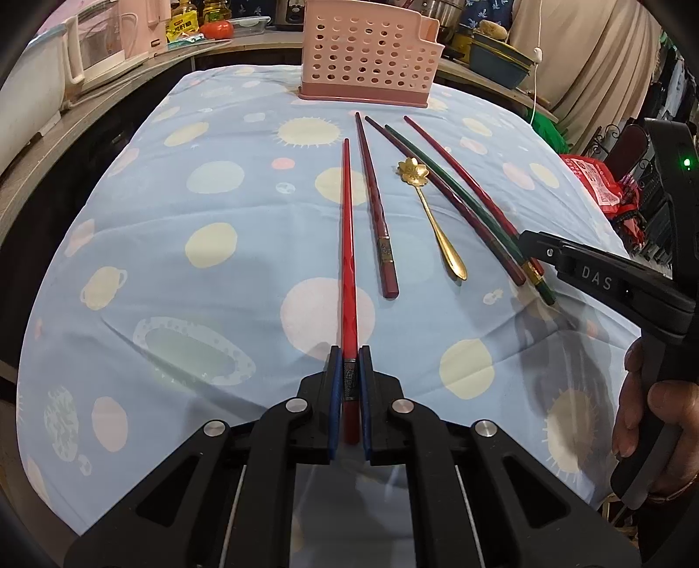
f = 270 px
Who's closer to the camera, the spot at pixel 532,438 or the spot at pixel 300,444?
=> spot at pixel 300,444
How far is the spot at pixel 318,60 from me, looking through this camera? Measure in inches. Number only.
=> 9.5
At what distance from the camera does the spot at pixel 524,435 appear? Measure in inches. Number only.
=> 4.4
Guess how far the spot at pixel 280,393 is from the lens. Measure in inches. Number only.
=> 4.4
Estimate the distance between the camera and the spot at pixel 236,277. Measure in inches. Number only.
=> 5.5
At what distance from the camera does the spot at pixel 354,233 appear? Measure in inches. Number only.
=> 6.6
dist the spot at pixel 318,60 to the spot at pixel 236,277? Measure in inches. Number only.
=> 11.3
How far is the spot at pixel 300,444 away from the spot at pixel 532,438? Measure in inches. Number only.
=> 5.4
